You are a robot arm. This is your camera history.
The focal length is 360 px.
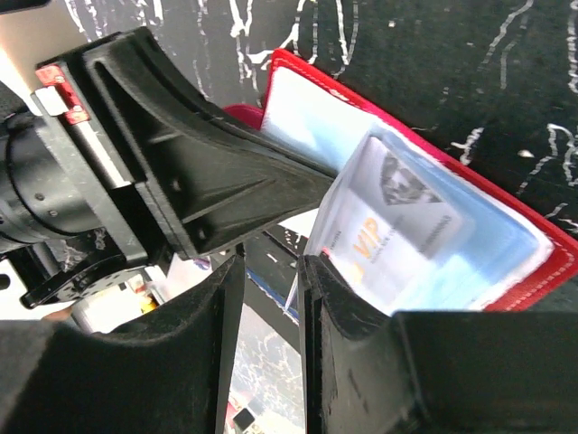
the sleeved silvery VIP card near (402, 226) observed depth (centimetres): 16
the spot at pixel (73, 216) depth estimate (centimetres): 16
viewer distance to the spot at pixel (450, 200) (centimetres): 14
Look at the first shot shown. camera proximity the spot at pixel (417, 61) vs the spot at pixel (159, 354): spot at pixel (159, 354)
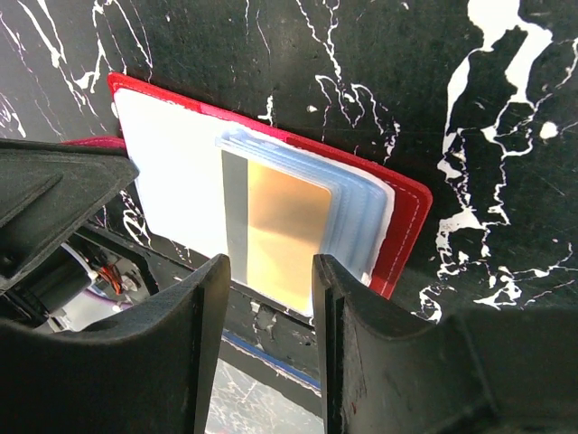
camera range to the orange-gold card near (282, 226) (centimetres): 16
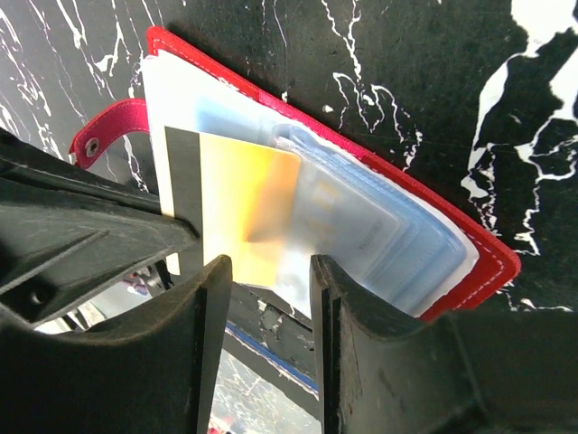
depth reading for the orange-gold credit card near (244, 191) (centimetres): 14
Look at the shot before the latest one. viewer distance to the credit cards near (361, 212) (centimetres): 14
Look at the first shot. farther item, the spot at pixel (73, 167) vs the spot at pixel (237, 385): spot at pixel (237, 385)
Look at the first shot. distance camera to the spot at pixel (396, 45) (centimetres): 14
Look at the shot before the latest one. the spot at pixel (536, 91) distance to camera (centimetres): 9
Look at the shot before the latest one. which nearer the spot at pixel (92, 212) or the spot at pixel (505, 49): spot at pixel (505, 49)
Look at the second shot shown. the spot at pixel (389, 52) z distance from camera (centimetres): 10
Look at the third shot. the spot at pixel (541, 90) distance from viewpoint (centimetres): 8
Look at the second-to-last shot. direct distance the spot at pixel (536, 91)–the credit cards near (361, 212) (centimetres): 7
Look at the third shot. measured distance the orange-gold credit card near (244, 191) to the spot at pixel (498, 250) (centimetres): 9
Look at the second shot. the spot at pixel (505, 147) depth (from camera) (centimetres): 10
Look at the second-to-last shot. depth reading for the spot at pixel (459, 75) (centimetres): 10
